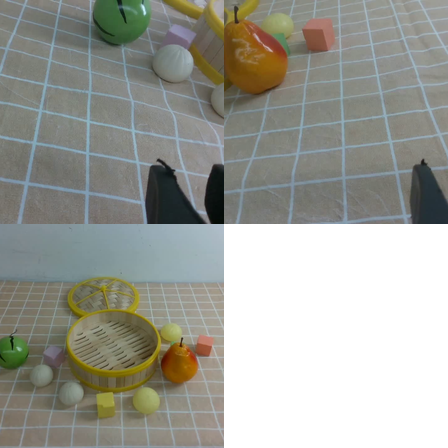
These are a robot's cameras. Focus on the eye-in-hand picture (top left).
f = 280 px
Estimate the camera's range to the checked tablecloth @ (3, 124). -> 22.8 cm.
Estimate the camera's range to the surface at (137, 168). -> 25.0 cm.
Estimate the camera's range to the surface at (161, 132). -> 29.5 cm.
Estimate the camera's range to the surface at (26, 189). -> 19.6 cm.
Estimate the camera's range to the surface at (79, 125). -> 26.0 cm.
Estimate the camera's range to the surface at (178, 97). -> 35.3 cm.
